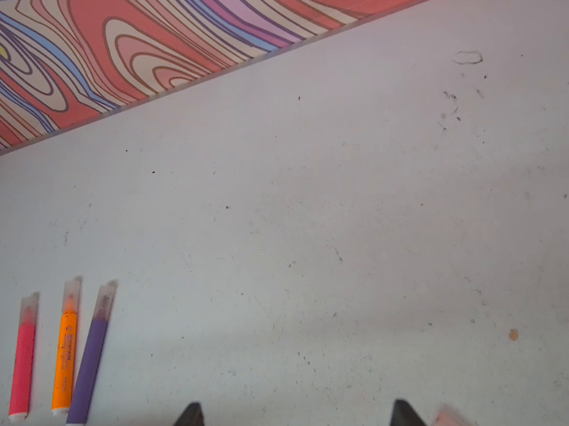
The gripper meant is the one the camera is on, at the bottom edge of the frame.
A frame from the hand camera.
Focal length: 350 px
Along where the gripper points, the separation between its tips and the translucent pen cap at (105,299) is 10 in.
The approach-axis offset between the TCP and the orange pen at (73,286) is 11 in.
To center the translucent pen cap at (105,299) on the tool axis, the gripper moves 8 in left and 6 in down.
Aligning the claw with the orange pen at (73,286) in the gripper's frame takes 10 in left and 7 in down.
